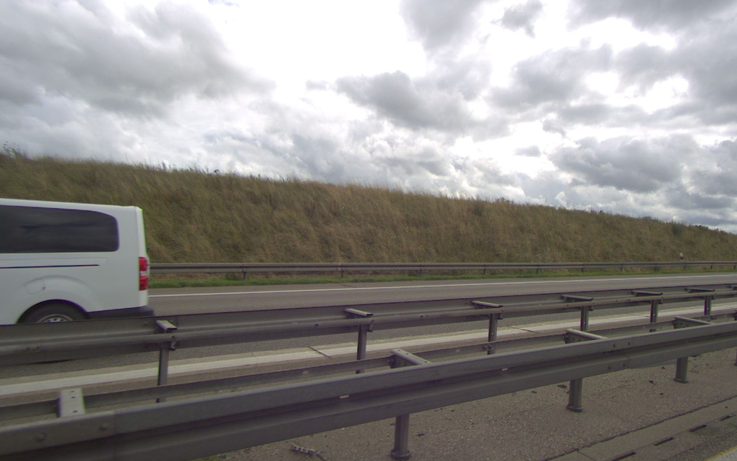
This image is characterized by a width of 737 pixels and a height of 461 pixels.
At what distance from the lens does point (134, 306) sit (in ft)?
18.4

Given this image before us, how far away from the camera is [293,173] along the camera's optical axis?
32450 millimetres

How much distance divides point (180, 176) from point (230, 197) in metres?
3.43

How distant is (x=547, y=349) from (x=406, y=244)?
74.3 ft

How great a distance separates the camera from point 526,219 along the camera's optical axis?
1597 inches

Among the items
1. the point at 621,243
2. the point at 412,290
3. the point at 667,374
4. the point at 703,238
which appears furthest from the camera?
the point at 703,238

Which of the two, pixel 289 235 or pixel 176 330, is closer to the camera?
pixel 176 330

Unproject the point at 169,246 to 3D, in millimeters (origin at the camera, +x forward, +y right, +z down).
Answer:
(5934, -2638, 213)

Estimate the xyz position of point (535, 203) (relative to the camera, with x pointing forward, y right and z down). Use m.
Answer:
(46.38, 17.01, -2.67)

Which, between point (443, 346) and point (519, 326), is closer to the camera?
point (443, 346)

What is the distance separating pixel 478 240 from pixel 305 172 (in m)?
13.5

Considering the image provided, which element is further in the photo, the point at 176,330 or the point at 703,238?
the point at 703,238

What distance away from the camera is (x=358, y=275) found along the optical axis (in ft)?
59.2

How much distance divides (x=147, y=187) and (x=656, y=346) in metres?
25.3

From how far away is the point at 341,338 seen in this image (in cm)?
675

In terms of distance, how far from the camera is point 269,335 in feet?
15.3

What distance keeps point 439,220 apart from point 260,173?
13.3 m

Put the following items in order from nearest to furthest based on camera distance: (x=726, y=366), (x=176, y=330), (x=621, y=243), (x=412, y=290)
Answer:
(x=176, y=330) → (x=726, y=366) → (x=412, y=290) → (x=621, y=243)

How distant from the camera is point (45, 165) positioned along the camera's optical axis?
76.4 feet

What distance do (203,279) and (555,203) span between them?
155 feet

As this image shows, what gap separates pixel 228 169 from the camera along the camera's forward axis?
2920cm

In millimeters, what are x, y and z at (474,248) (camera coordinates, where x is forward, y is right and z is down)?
(31840, 7453, 1245)

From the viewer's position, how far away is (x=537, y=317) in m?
9.01
